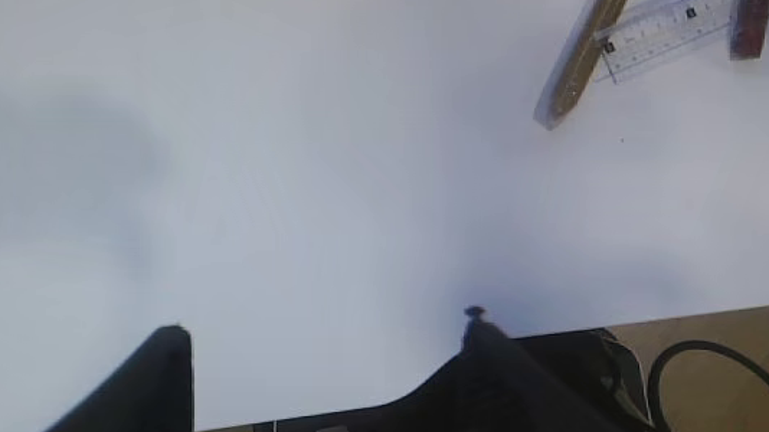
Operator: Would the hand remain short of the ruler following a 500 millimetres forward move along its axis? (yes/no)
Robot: no
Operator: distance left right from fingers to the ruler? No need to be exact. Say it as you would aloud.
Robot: two hundred two millimetres right
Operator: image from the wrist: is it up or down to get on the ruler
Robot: up
